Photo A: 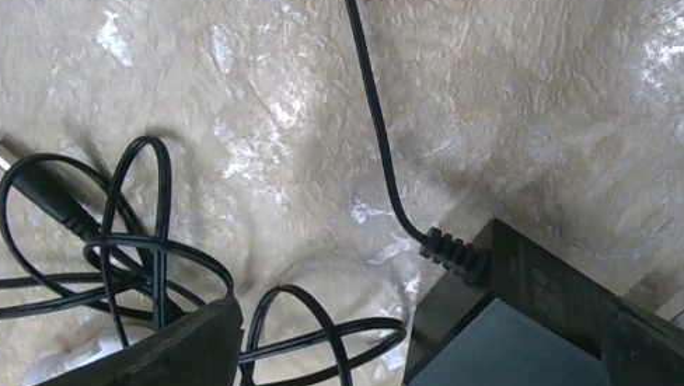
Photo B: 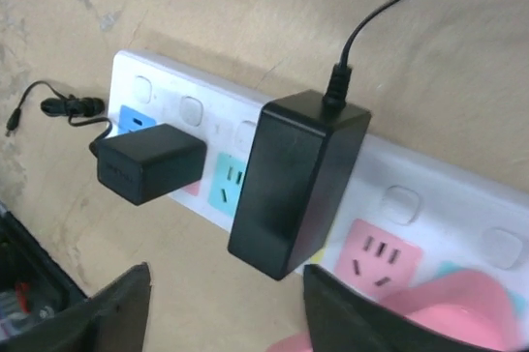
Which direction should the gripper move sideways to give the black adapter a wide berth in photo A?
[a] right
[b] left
b
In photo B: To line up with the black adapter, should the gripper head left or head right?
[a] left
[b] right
a
